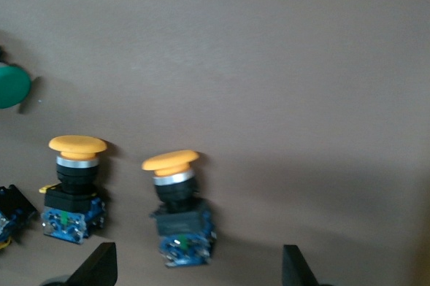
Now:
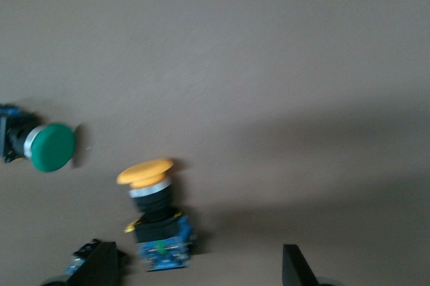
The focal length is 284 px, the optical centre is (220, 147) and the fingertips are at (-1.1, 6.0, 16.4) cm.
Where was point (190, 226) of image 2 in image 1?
[100, 209]
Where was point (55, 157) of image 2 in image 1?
[3, 96]
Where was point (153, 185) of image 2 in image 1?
[80, 161]
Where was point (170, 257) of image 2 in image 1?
[69, 230]
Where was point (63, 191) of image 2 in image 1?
[1, 130]
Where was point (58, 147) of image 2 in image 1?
[10, 88]
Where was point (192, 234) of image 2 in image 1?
[100, 217]
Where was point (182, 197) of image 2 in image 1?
[105, 180]
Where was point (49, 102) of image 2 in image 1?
[19, 43]
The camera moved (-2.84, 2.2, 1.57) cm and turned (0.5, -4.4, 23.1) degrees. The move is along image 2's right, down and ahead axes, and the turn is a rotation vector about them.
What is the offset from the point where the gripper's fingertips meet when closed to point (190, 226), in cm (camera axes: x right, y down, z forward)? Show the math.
Match in image 1: (100, 209)
Lens distortion: small
Without the rotation = (100, 209) rotated by (-0.5, 4.4, -23.1) degrees = (157, 247)
Shift in x = 157 − 190 = -33 px
Pixels from centre = 157 − 220 = -63 px
Depth = (focal length × move right − pixels from centre × move ahead) / shift = (284 × (-2.84) − (-63) × 1.57) / (-33) = (-806.56 − (-98.91)) / (-33) = -707.65 / (-33) = 21.4 cm
Right of the camera = (x − centre x) × depth / focal length = (190 − 220) × 21.4 / 284 = -2.3 cm
Down from the camera = (y − centre y) × depth / focal length = (226 − 147) × 21.4 / 284 = 6.0 cm
Offset = (right, down, depth) − fingertips = (-2.3, 6.0, 21.4) − (-1.1, 6.0, 16.4) = (-1.2, 0.0, 5.0) cm
If I closed now, would that point be between the fingertips? no
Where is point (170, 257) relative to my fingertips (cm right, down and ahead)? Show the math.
Match in image 1: (69, 230)
Lens distortion: small
Without the rotation = (69, 230) rotated by (-0.5, 4.4, -23.1) degrees = (138, 277)
Shift in x = 138 − 170 = -32 px
Pixels from centre = 138 − 220 = -82 px
Depth = (focal length × move right − pixels from centre × move ahead) / shift = (284 × (-2.84) − (-82) × 1.57) / (-32) = (-806.56 − (-128.74)) / (-32) = -677.82 / (-32) = 21.2 cm
Right of the camera = (x − centre x) × depth / focal length = (170 − 220) × 21.2 / 284 = -3.7 cm
Down from the camera = (y − centre y) × depth / focal length = (257 − 147) × 21.2 / 284 = 8.2 cm
Offset = (right, down, depth) − fingertips = (-3.7, 8.2, 21.2) − (-1.1, 6.0, 16.4) = (-2.6, 2.2, 4.8) cm
If I closed now, would that point be between the fingertips? no
